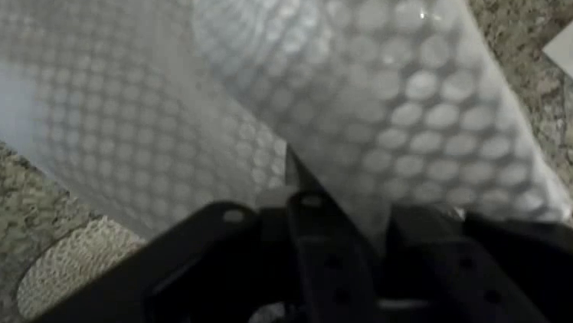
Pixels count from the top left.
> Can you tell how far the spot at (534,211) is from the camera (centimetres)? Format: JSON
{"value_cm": 12.7}
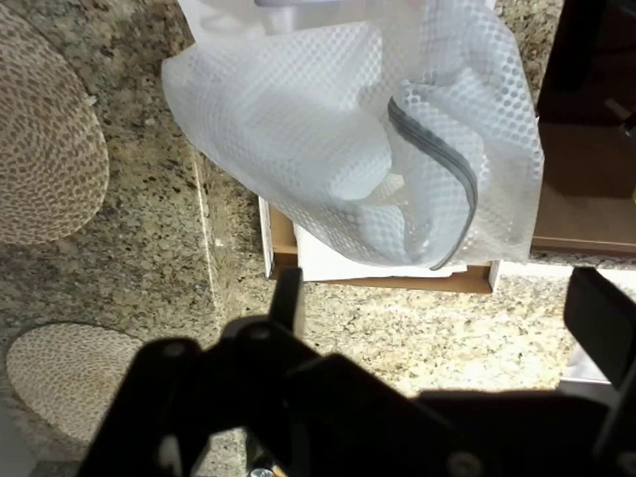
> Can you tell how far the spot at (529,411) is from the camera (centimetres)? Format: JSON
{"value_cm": 9.1}
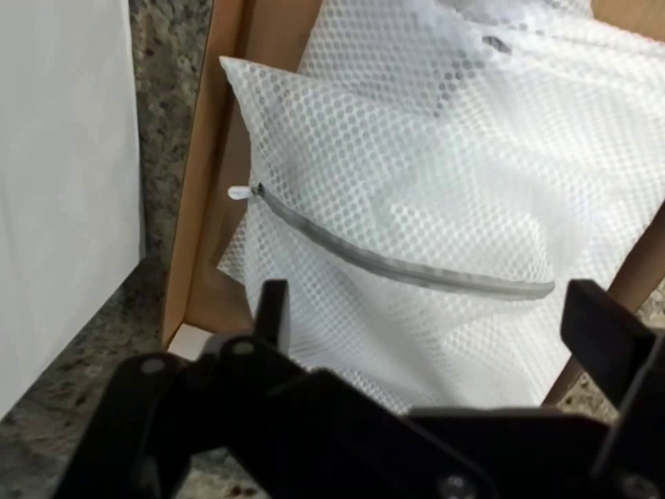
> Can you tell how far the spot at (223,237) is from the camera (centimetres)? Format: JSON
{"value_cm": 41.5}
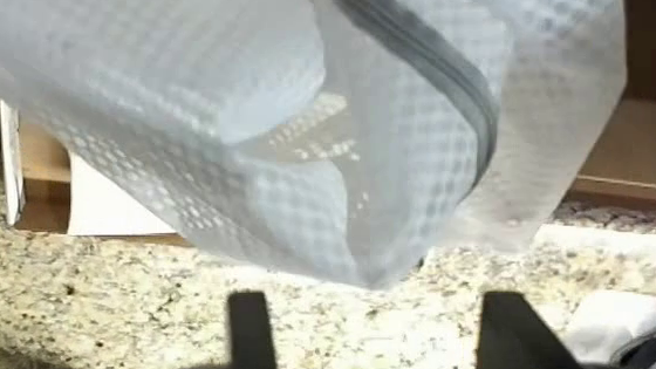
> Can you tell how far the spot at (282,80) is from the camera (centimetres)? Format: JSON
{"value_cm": 27.4}
